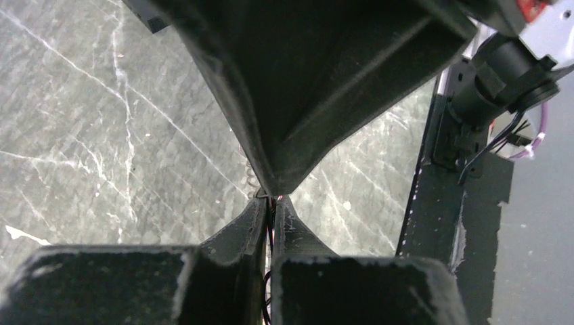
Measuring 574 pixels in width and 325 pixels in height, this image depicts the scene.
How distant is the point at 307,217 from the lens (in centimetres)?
35.8

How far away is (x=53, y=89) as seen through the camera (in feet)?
1.29

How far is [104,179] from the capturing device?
1.169 ft

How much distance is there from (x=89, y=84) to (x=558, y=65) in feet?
1.80

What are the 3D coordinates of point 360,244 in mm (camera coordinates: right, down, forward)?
(89, 97, 352)

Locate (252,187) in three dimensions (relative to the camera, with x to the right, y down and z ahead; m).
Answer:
(-0.043, 0.029, 0.367)

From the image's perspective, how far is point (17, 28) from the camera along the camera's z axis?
42.6 centimetres

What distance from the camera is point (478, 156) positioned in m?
0.39

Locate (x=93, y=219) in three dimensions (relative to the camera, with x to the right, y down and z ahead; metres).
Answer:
(-0.226, 0.064, 0.339)

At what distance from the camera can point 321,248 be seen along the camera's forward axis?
80 mm

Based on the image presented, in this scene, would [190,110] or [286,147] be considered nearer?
[286,147]

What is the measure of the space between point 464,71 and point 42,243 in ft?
1.99

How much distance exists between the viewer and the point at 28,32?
16.74 inches

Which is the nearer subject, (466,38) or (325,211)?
(466,38)

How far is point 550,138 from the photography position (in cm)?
42.5

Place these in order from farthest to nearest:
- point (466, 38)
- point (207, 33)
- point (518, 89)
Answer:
point (518, 89) > point (466, 38) > point (207, 33)

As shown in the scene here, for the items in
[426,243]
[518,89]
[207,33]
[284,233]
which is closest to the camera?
[207,33]

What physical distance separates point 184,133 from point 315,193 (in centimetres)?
19.0

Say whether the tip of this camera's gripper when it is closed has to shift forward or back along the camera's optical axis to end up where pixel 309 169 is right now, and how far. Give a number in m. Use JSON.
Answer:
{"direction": "back", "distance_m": 0.043}

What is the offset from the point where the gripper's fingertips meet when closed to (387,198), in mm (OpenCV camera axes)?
(136, 26, 226)

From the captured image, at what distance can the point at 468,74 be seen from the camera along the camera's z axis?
44.3cm

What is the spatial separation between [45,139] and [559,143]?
70.9cm

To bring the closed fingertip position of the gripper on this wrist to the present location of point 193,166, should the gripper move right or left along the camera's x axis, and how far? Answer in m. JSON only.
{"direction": "left", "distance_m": 0.112}

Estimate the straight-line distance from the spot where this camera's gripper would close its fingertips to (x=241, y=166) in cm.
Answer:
23.2

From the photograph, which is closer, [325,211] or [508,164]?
[325,211]

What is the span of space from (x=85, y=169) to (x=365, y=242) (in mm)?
356

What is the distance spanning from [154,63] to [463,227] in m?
0.47
